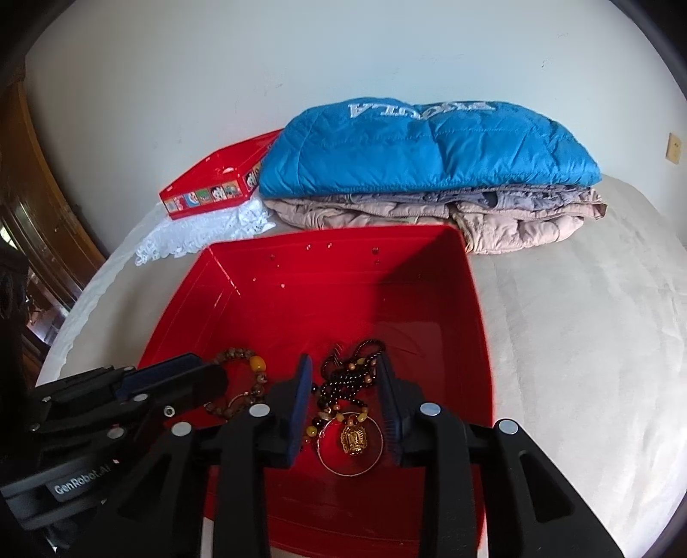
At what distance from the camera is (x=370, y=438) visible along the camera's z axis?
0.544 feet

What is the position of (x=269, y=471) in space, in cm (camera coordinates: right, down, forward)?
(-5.6, 13.5, 16.0)

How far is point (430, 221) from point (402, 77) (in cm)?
36.3

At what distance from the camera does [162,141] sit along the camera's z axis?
0.565 metres

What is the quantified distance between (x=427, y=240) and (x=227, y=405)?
0.223m

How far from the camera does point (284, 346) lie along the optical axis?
0.235 m

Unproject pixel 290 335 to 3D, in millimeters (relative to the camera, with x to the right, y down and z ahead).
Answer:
(-50, 40, 243)

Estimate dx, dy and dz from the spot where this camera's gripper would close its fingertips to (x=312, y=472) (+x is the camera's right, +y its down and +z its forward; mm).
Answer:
(-23, 93, 27)

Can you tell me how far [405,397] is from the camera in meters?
0.086

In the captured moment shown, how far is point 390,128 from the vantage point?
28.3cm

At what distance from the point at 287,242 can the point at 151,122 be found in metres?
0.756

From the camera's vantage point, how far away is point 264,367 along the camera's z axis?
8.48 inches

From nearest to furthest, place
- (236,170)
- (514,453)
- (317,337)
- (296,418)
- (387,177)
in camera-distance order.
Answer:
(514,453) → (296,418) → (317,337) → (387,177) → (236,170)

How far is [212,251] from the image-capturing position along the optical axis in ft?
0.842

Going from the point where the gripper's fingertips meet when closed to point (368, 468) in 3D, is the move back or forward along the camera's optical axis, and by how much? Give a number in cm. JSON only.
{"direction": "forward", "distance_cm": 2.1}

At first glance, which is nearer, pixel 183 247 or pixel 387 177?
pixel 387 177

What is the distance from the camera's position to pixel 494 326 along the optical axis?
0.201m

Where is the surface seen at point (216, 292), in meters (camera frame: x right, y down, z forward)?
(-0.140, 0.000, 0.267)

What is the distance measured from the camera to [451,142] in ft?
0.816

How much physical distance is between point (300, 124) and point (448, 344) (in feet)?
1.225

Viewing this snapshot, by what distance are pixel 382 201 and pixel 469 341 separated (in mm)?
215

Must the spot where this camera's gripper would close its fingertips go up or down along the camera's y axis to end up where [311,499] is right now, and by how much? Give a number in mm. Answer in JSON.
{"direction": "down", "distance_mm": 109}

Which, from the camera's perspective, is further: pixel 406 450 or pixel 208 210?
pixel 208 210

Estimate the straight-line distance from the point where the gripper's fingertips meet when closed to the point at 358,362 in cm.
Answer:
7.3

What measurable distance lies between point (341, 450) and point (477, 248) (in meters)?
0.229

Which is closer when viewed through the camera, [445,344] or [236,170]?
[445,344]

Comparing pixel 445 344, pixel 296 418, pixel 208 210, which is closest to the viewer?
pixel 296 418
